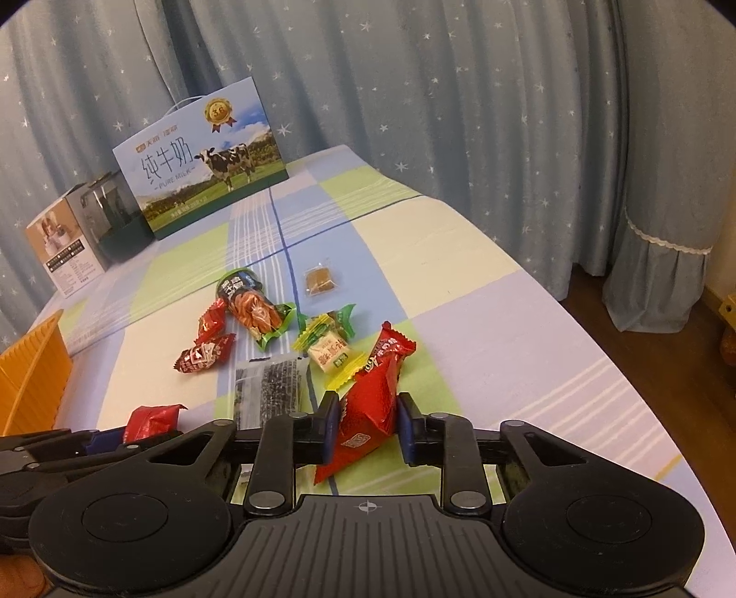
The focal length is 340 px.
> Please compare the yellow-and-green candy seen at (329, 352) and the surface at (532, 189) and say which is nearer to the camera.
yellow-and-green candy seen at (329, 352)
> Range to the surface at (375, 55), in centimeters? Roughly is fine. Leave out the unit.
62
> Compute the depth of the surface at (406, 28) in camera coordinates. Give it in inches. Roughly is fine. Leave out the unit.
23
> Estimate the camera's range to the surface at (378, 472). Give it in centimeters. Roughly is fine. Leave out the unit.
16
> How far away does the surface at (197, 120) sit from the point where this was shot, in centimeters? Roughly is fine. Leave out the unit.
46
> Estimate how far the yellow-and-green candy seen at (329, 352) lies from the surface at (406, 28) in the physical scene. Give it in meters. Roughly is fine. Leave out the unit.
0.80
